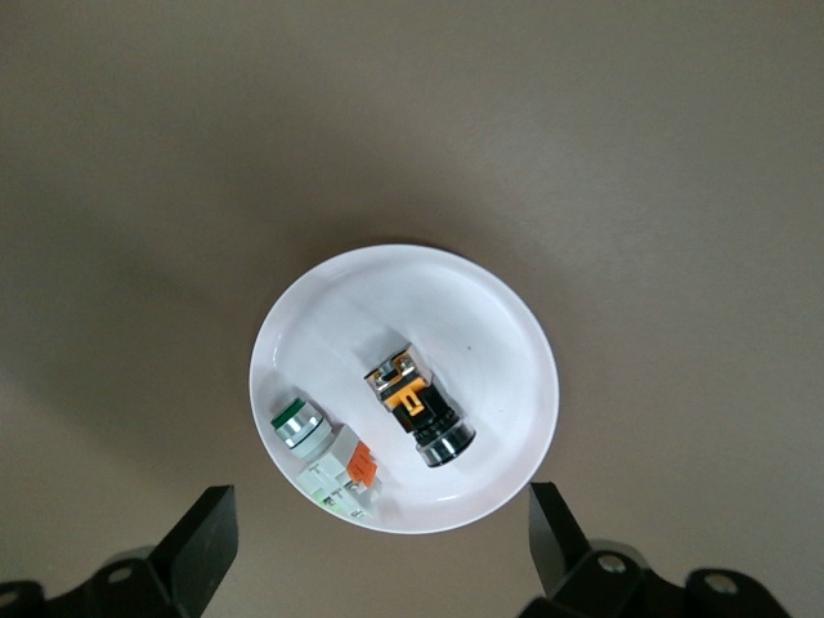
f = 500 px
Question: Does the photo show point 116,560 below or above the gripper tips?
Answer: below

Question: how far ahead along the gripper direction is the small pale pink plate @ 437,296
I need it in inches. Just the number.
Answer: 5.3

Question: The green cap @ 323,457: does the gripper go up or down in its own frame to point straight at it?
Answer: down

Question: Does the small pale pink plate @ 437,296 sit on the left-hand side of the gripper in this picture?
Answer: nope

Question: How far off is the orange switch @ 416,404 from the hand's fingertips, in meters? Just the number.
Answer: 0.110

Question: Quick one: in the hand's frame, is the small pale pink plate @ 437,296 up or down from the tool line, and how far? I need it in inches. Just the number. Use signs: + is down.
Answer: -2.1

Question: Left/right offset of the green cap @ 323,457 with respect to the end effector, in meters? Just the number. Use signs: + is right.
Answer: -0.041

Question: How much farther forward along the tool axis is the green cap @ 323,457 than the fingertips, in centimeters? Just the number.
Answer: 12.2

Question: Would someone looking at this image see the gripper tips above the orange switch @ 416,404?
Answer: nope

